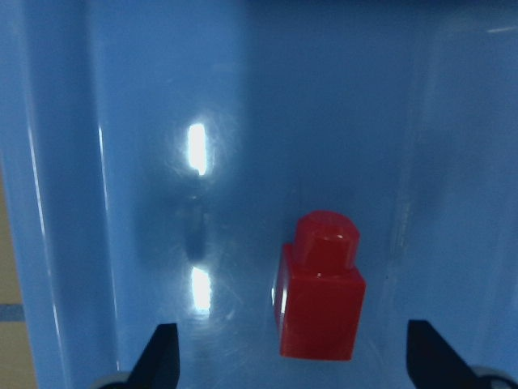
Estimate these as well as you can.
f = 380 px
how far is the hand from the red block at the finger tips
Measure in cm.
2.6 cm
